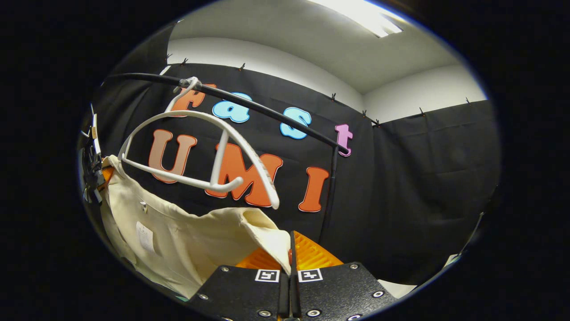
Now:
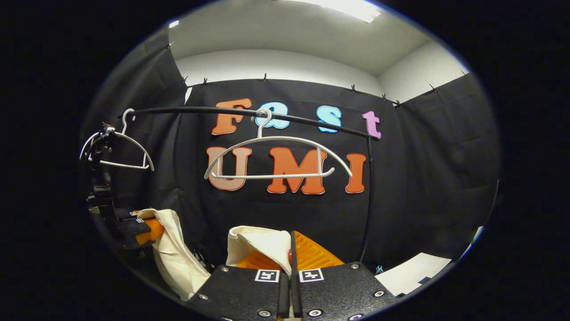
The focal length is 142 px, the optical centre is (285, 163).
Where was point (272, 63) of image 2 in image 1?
[258, 57]
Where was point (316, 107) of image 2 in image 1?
[285, 107]
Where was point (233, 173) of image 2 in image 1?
[172, 163]
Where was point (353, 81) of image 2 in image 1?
[335, 91]
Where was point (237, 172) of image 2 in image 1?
[176, 163]
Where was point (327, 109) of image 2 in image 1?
[296, 112]
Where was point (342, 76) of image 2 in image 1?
[326, 84]
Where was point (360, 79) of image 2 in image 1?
[344, 92]
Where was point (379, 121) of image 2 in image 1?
[352, 137]
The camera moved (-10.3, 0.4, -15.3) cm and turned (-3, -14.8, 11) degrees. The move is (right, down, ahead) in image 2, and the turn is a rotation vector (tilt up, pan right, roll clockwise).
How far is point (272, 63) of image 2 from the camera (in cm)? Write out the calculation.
In image 1: (258, 57)
Lens distortion: too large to triangulate
Depth: about 144.7 cm
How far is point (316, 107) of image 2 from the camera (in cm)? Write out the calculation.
In image 1: (285, 107)
Lens distortion: too large to triangulate
Depth: about 99.1 cm
